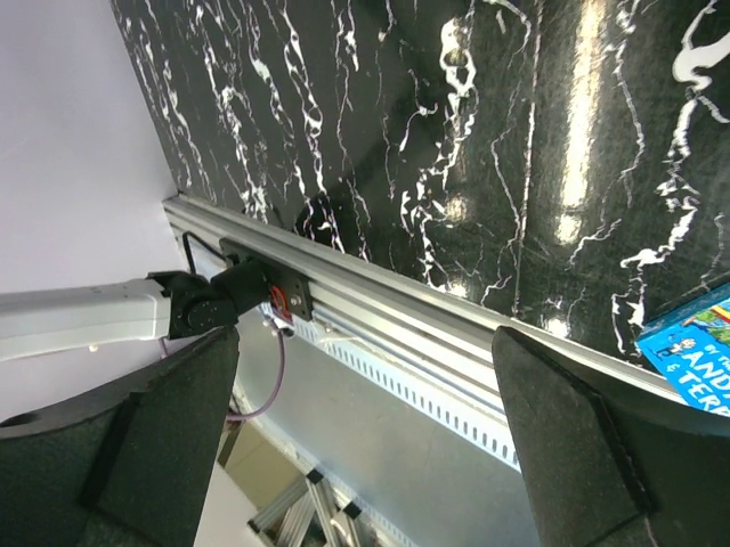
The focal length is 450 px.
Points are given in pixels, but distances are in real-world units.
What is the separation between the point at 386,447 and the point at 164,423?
0.54 meters

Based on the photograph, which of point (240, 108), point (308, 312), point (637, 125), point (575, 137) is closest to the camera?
point (637, 125)

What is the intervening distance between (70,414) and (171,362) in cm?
3.2

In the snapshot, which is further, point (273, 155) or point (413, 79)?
point (273, 155)

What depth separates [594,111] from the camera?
23.3cm

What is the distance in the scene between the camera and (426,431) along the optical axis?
504 mm

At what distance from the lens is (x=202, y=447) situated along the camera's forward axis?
4.65 inches

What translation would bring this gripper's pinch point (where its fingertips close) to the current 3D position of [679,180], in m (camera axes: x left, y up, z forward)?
(-0.156, 0.068, 0.071)

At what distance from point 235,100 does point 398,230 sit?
0.24m

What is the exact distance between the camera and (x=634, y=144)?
0.744ft

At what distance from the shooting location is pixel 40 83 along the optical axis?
616 mm

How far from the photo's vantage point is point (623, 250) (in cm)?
25.6

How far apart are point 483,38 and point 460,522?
0.53m

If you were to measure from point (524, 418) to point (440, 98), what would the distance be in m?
0.23

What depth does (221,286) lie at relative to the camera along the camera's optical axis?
558 mm

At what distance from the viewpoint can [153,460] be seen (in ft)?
0.30

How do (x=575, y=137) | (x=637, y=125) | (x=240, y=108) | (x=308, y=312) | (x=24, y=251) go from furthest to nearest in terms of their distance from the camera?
(x=24, y=251), (x=308, y=312), (x=240, y=108), (x=575, y=137), (x=637, y=125)

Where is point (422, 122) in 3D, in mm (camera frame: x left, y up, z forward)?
(-37, 110, 314)

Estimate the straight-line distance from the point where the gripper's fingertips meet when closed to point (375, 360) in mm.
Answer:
369

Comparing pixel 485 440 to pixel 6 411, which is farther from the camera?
pixel 6 411

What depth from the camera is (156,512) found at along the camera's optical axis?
9.3 cm

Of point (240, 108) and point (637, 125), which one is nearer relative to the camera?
point (637, 125)

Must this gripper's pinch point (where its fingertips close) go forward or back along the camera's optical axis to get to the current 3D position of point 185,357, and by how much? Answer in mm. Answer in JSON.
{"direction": "back", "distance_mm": 37}

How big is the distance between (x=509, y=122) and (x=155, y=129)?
0.61 m

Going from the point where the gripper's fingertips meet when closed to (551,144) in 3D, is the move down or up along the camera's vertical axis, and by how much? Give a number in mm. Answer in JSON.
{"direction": "up", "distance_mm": 97}

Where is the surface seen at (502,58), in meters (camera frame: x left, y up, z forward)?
(-0.076, 0.126, 0.254)

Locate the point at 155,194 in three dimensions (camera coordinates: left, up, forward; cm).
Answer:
(37.5, 14.8, 77.9)
